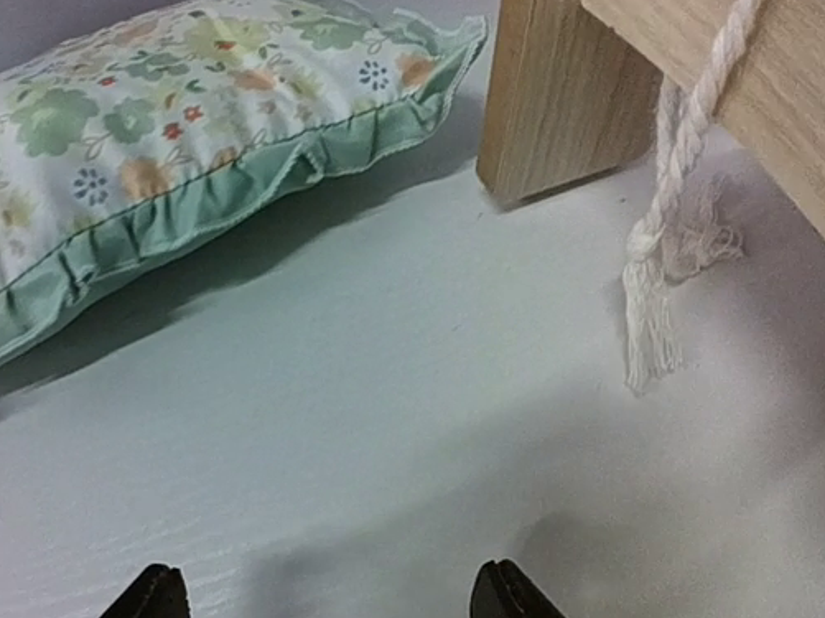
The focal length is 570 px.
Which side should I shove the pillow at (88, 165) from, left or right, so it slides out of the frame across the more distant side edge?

Left

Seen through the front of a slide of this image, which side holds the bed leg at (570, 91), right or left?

Right

